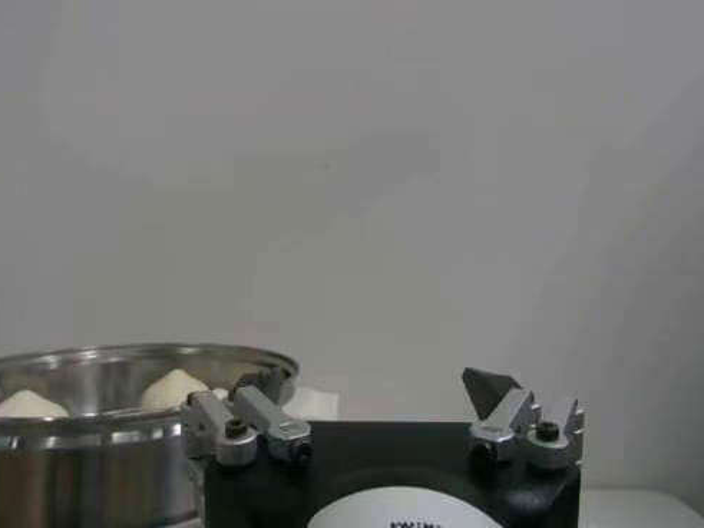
The spot at pixel column 244, row 139 is at a depth of 72 cm.
A string stretched from the spot at pixel column 697, row 158 to the spot at pixel column 340, row 78 would measure 55 cm.
The spot at pixel column 630, row 141 is at a depth of 71 cm.
